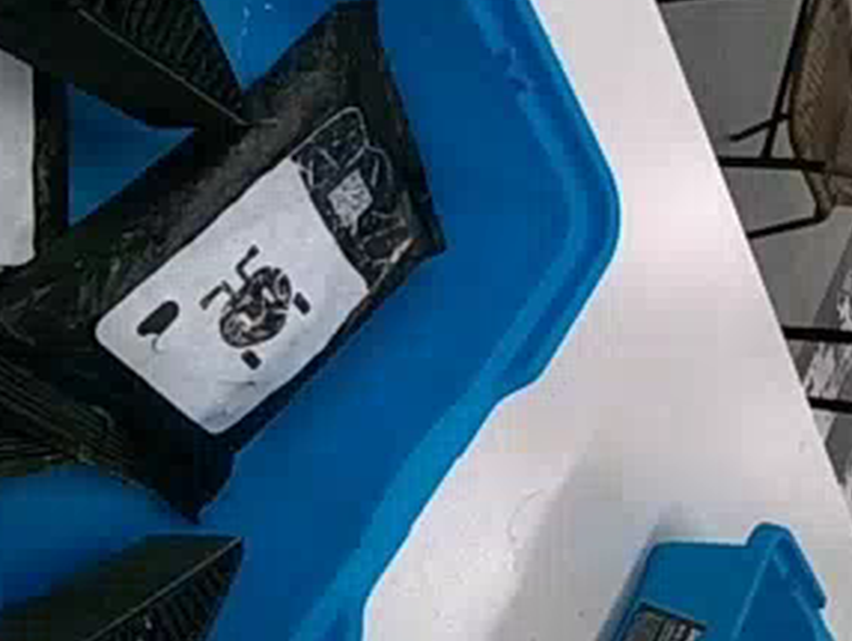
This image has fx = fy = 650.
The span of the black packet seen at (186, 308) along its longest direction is 12.1 centimetres.
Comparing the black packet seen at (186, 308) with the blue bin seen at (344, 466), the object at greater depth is the blue bin.
